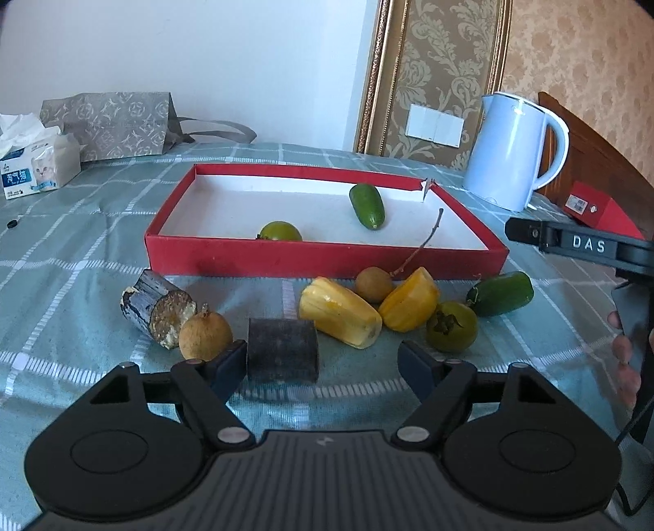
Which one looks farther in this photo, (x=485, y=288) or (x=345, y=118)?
(x=345, y=118)

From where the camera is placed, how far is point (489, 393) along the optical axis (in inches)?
3.34

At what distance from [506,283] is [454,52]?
741 millimetres

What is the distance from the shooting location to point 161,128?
44.0 centimetres

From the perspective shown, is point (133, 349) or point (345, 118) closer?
point (133, 349)

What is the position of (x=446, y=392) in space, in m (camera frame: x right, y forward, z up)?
(0.035, 0.077, -0.034)

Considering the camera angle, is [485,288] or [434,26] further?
[434,26]

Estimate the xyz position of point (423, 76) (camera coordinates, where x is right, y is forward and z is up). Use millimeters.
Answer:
(257, 643, 503)

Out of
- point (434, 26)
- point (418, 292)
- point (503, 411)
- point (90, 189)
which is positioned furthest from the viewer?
point (434, 26)

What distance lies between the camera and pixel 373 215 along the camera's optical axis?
30.1 cm

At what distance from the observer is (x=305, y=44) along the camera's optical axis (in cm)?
62.8

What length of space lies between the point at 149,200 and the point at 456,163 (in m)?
0.798

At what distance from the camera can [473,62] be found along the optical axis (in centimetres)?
62.4

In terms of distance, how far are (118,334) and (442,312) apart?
7.78 inches

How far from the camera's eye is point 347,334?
0.177 meters

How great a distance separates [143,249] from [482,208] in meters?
0.513

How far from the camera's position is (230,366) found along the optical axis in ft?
0.376

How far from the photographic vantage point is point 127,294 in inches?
5.77

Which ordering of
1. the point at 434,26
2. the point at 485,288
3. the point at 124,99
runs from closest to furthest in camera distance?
the point at 485,288
the point at 124,99
the point at 434,26

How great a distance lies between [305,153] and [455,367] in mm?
562

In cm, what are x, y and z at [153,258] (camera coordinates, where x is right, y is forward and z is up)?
(-12.2, 19.6, 1.0)

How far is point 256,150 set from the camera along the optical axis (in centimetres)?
55.4

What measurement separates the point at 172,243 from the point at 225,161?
1.044 ft
